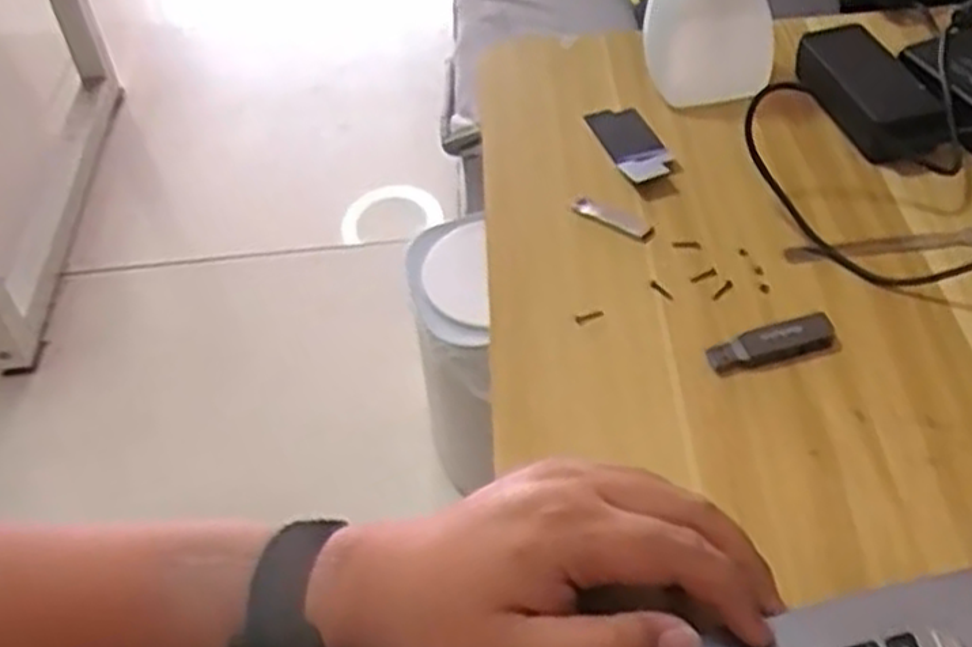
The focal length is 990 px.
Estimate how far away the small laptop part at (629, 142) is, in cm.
58.9
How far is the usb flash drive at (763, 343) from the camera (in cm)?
47.1
